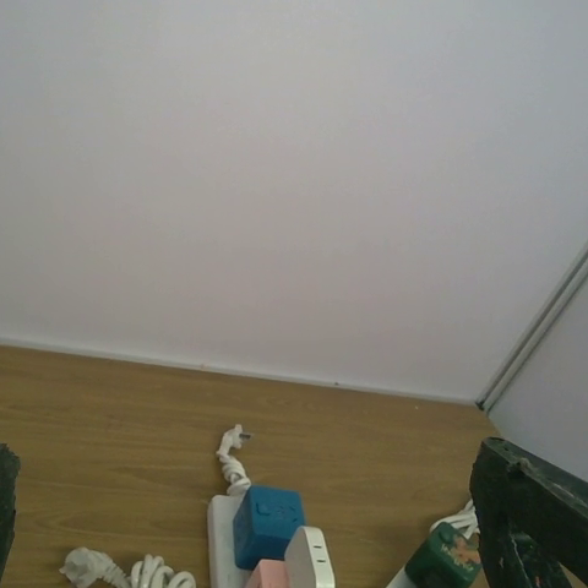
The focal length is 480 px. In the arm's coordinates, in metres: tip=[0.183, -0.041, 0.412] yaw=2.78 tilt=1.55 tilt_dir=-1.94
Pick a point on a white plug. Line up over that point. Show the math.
White plug: pixel (306, 557)
Where the gripper would land: below the image
Offset right in the image ≈ 0.149 m
Offset up in the image ≈ 0.188 m
Image right, in the arm's axes = (cos(yaw), sin(yaw)) = (cos(2.78), sin(2.78)) = (-0.935, 0.354)
Image up, in the arm's axes = (-sin(yaw), cos(yaw)) = (-0.354, -0.935)
Move = offset right · image right + offset up · image up = 0.149 · (-0.935, 0.354) + 0.188 · (-0.354, -0.935) = (-0.206, -0.123) m
Goal = tip + move = (0.183, -0.041) + (-0.206, -0.123) = (-0.023, -0.164) m
Length of the move = √((-0.206)² + (-0.123)²) = 0.240 m
Lined up before the move (within 0.02 m)? 0.240 ≥ 0.02, so no
